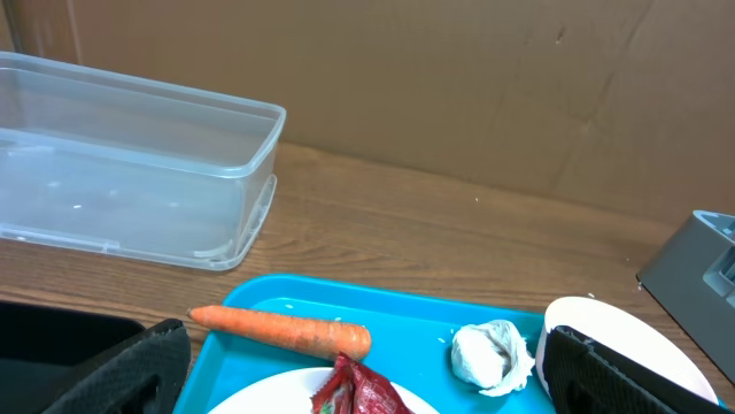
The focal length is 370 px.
Up-down offset from the TCP line to the plate near x=279, y=395, per the wrist camera? Reply in plain English.
=> On the wrist cam picture, the plate near x=279, y=395 is away from where the fingers aim, vertically, by 13.5cm down.
How far does the arm still need to advance before the fingertips are even with the plate near x=279, y=395? Reply in plain English.
=> In the gripper's forward direction, the gap from the tips to the plate near x=279, y=395 measures 8.6cm.
how much further does the gripper need to advance to be level with the orange carrot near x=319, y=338
Reply in plain English.
=> For the fingertips to be even with the orange carrot, the arm must advance 12.3cm.
Identify whether the plate near x=279, y=395 is left or right of the gripper in the image. Reply in plain English.
=> To reach the plate near x=279, y=395, the hand has to go left.
